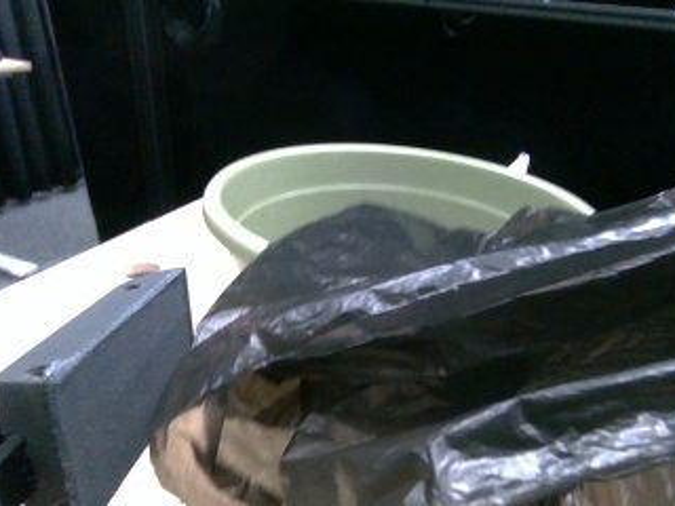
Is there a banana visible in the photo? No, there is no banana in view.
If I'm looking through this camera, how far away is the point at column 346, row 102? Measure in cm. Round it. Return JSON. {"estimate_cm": 148}
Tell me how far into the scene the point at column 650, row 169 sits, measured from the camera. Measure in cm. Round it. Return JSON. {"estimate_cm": 120}
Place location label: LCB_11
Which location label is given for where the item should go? LCB_11
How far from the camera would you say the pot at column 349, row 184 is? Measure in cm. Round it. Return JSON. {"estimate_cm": 35}
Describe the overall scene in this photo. A round, pale green container sits on a light-coloured surface, with crinkled, shiny black plastic in front of it. A dark, blocky gripper part reaches in from the lower left. The background is mostly black, with a patch of grey floor at the left.
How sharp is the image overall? Somewhat soft and grainy
